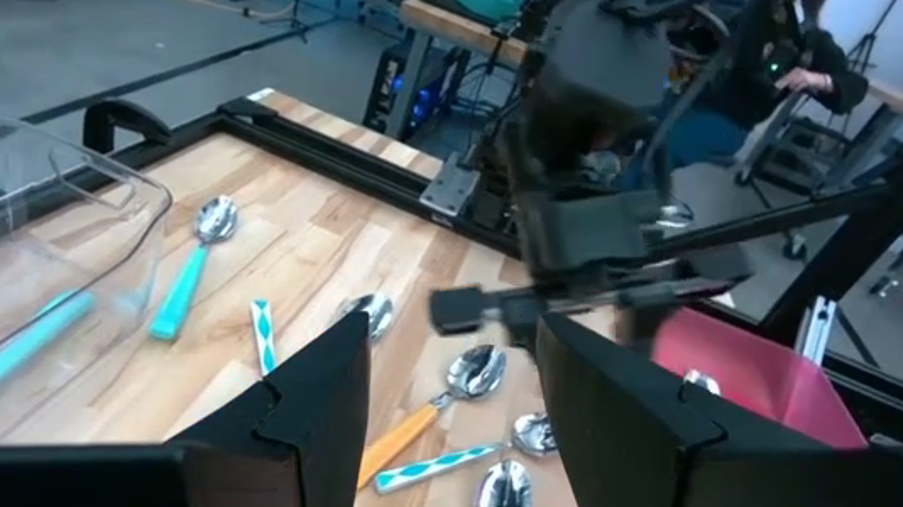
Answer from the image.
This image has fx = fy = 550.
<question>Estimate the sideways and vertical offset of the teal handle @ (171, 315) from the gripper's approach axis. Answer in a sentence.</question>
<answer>The alignment correction needed for the teal handle @ (171, 315) in the gripper's own frame is 19.3 cm to the left and 14.4 cm down.</answer>
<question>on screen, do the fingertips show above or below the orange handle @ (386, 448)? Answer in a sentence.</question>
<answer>In the picture, the fingertips are above the orange handle @ (386, 448).</answer>
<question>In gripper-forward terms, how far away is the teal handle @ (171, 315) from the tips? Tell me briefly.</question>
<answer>Around 28.4 cm to go.</answer>
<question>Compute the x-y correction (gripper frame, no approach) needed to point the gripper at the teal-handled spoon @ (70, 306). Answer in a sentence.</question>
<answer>Shift 26.7 cm to the left and 13.3 cm down.</answer>
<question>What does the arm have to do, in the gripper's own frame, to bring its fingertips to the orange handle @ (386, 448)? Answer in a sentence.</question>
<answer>Using the gripper's own axes, the move from the fingertips to the orange handle @ (386, 448) is 2.4 cm to the left, 21.7 cm down and 22.1 cm forward.</answer>
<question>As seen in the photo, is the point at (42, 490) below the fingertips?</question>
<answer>Yes.</answer>
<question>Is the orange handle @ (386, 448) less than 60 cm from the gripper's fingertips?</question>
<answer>yes</answer>
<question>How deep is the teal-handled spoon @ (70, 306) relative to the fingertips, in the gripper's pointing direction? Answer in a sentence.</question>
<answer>I'd say 27.6 cm.</answer>
